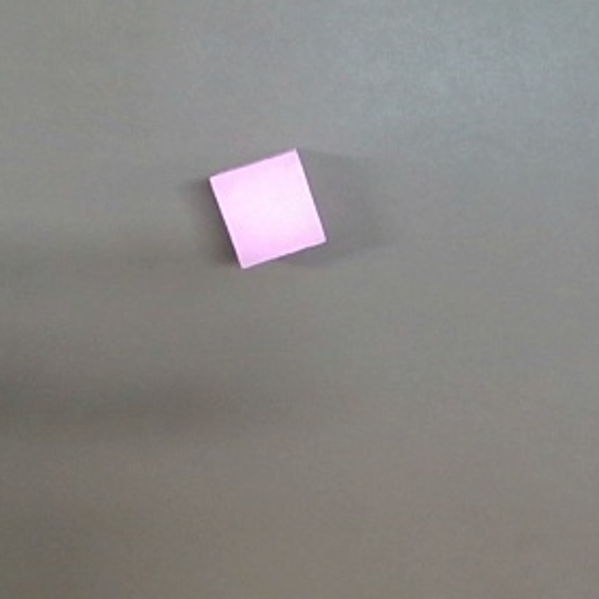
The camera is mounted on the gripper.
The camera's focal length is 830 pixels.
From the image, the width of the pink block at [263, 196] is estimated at six centimetres.
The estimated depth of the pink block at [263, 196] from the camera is fifty-four centimetres.
